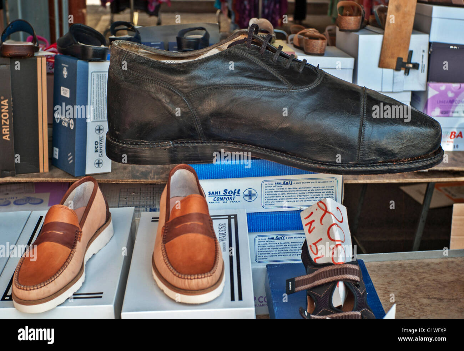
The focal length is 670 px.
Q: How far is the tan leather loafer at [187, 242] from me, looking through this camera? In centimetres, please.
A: Around 98.4 cm.
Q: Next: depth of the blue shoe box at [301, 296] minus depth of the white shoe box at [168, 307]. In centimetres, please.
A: The blue shoe box at [301, 296] is 15.8 cm farther back.
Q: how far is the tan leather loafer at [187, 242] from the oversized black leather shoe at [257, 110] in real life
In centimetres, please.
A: 22.3 cm or so.
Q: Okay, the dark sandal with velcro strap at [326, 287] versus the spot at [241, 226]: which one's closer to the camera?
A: The dark sandal with velcro strap at [326, 287] sits closer.
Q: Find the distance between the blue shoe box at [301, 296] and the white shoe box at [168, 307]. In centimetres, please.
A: I get 26.1 cm.
